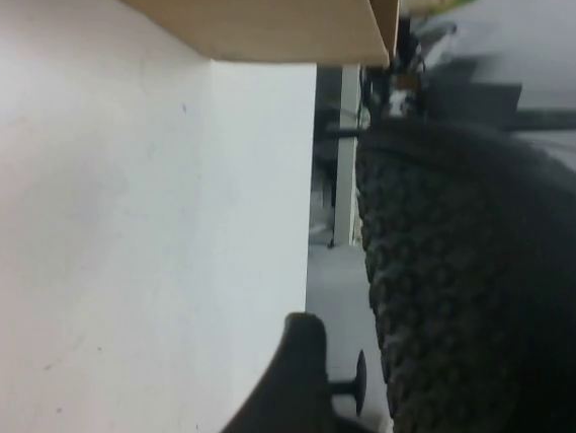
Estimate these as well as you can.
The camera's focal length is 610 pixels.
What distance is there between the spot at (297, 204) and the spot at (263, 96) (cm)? About 18.2 cm.
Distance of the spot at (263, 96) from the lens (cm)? About 56.2 cm.
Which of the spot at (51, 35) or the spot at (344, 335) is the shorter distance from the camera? The spot at (51, 35).
